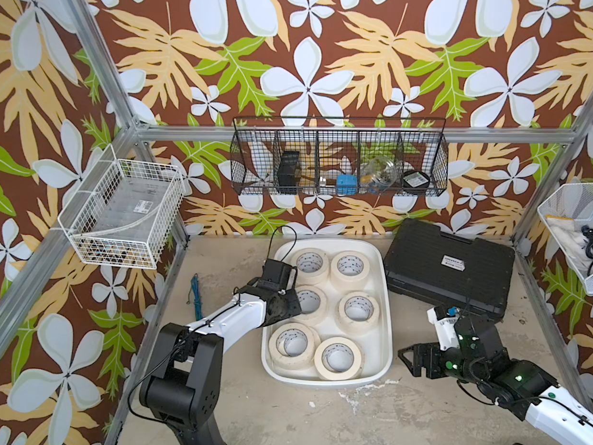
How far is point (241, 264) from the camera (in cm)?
117.2
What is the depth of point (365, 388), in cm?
89.4
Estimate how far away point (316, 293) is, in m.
0.996
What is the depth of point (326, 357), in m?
0.906
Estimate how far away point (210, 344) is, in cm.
48.7
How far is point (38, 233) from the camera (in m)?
0.656
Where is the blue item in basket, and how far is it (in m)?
(347, 184), 0.969 m
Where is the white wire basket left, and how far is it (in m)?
(120, 208), 0.805 m
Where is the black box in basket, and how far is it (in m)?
(288, 163), 1.018 m
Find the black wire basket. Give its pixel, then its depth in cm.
(282, 162), 101.5 cm
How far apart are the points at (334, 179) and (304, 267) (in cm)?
29.4
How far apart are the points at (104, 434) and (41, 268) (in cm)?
46.8
